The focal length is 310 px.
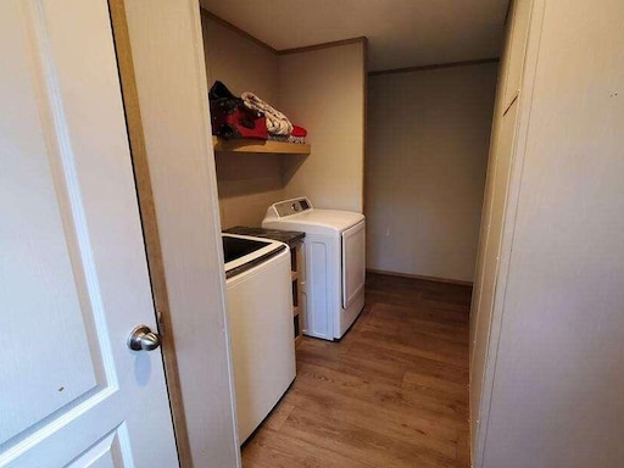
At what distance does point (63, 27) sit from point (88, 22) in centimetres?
6

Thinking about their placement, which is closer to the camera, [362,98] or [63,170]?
[63,170]

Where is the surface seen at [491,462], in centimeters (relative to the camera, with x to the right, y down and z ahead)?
(72, 90, 123)

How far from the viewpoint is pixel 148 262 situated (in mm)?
831

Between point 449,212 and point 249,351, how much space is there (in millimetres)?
2657

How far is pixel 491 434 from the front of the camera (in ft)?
3.92

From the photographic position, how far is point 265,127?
1.92 meters

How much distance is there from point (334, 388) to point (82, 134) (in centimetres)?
189

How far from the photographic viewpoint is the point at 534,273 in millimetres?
993

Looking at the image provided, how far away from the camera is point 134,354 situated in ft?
2.67

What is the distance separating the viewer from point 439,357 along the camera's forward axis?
223 cm

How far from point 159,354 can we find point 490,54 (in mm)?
3304

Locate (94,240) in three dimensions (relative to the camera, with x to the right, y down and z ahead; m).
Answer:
(-0.47, 0.01, 0.70)

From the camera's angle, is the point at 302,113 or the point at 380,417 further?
the point at 302,113

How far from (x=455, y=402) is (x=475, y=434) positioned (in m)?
0.50

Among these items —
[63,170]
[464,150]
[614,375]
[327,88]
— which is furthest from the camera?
[464,150]

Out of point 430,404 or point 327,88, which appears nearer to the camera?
point 430,404

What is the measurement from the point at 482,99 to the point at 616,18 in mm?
2434

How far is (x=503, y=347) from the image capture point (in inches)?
43.3

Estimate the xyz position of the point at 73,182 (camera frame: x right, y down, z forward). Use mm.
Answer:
(-482, -107, 651)

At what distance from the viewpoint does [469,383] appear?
75.8 inches

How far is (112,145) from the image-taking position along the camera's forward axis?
2.35 ft

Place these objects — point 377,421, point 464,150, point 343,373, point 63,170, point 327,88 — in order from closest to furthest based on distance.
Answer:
1. point 63,170
2. point 377,421
3. point 343,373
4. point 327,88
5. point 464,150
